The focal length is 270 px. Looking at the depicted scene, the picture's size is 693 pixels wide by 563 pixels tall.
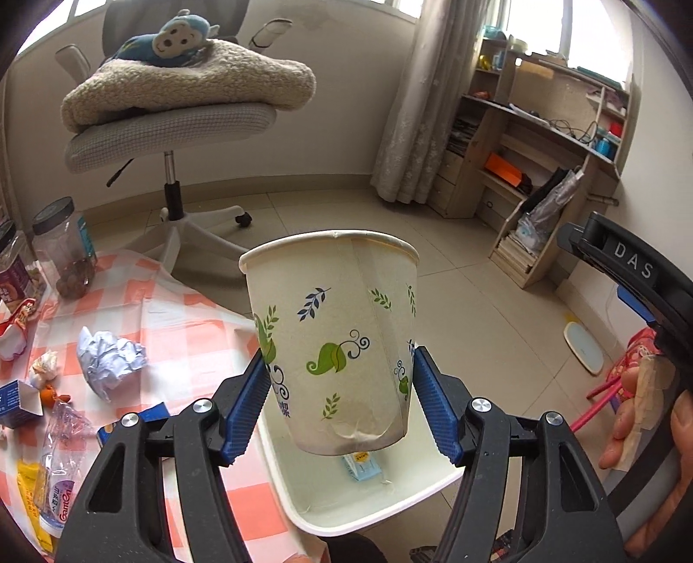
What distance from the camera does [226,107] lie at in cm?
38.6

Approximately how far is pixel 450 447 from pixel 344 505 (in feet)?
1.45

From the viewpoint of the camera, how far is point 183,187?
1.04 m

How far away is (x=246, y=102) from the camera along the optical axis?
42.1 centimetres

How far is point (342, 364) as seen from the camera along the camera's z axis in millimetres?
88

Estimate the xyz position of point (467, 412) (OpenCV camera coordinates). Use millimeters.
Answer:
(40, 40, 72)

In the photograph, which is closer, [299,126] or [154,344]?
[154,344]

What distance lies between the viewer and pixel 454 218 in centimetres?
143.8

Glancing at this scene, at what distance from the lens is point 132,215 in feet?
3.13

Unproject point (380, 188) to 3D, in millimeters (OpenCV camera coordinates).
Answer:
(200, -505, 1293)

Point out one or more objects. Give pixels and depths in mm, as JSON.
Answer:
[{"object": "paper cup", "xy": [333, 342], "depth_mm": 88}, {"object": "checked worktop", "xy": [182, 320], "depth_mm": 325}]

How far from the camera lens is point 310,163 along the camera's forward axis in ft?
4.17

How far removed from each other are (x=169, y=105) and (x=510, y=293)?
4.217ft

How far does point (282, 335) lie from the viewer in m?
0.09

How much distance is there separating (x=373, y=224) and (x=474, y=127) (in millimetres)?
795

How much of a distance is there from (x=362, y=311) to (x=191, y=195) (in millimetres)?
1311

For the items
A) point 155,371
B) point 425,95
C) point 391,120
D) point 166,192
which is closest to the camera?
point 155,371

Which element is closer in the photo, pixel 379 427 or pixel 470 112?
pixel 379 427
